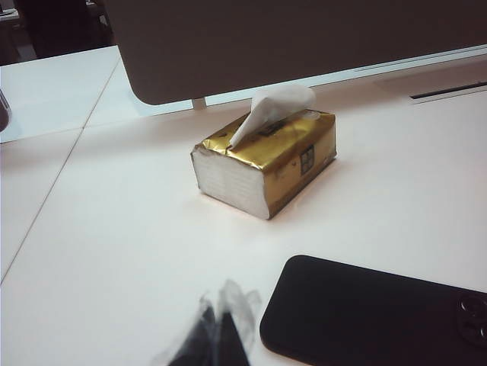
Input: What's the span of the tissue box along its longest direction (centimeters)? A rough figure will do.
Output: Somewhere around 15 centimeters.
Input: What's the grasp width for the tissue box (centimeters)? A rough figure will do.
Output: Just about 9 centimeters.
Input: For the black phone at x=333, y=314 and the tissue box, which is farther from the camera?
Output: The tissue box is farther.
